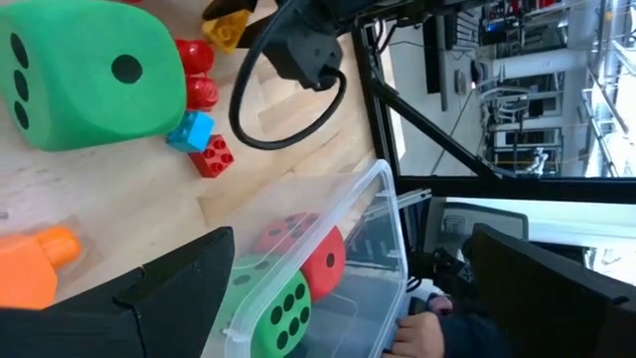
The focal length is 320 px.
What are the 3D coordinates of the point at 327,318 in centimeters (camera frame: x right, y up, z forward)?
(0.8, -17.6, 41.5)

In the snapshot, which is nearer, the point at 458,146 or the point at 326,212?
the point at 326,212

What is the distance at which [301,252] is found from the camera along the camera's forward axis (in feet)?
0.732

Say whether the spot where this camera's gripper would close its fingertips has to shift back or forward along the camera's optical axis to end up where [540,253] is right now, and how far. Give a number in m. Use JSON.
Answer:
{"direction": "back", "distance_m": 0.028}

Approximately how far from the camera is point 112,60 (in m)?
0.181

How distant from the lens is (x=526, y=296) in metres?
0.078

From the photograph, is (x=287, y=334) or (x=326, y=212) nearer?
(x=326, y=212)

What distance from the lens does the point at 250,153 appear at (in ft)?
1.249

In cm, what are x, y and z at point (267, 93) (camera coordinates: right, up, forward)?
(-6.7, 11.0, 40.4)

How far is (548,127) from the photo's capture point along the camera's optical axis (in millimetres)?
4435

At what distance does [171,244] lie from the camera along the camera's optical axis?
297mm

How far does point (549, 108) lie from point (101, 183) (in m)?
5.386

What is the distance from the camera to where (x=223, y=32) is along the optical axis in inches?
12.51

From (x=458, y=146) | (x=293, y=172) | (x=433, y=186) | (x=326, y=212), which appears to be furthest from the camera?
(x=433, y=186)

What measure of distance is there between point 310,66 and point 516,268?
226mm

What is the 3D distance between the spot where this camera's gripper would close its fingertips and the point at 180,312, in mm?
57

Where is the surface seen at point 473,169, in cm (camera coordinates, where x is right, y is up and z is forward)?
(28.6, 2.3, 60.2)

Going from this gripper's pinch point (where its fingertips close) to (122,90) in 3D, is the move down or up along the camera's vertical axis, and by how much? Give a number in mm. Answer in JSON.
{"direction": "up", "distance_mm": 72}

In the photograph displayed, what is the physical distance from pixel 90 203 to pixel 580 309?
287mm

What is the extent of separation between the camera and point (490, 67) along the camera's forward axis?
14.974 ft

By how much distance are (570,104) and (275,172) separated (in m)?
5.224

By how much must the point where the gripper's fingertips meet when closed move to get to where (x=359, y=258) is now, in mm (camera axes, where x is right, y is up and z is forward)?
(41, -83, 322)

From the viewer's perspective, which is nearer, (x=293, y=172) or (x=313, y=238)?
(x=313, y=238)

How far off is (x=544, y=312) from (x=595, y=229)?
4399 millimetres

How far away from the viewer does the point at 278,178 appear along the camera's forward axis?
0.423m

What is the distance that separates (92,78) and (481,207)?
252.0 cm

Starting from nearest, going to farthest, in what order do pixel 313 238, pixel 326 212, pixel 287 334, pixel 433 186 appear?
1. pixel 313 238
2. pixel 326 212
3. pixel 287 334
4. pixel 433 186
